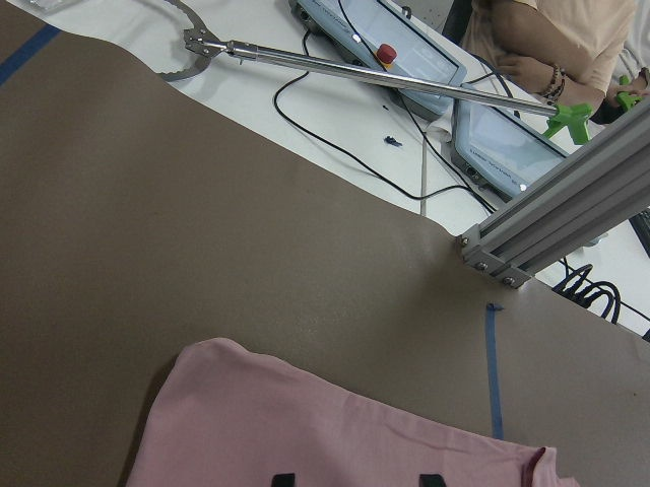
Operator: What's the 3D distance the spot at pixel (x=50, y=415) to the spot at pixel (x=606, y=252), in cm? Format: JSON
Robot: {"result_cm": 84.5}
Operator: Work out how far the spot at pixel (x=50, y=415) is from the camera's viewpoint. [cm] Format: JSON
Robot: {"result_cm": 21.3}
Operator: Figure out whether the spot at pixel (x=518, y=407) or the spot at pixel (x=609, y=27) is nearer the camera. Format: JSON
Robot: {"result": "spot at pixel (x=518, y=407)"}
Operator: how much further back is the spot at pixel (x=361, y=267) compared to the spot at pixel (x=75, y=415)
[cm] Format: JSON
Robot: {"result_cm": 14.2}
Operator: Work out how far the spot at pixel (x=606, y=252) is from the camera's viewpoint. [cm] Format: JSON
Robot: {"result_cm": 80.1}
